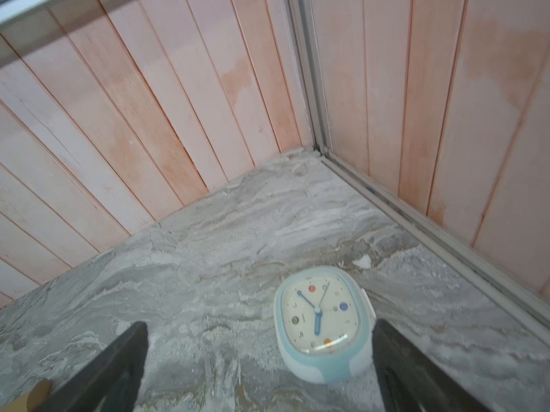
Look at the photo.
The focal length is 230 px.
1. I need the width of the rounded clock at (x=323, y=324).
9.8 centimeters
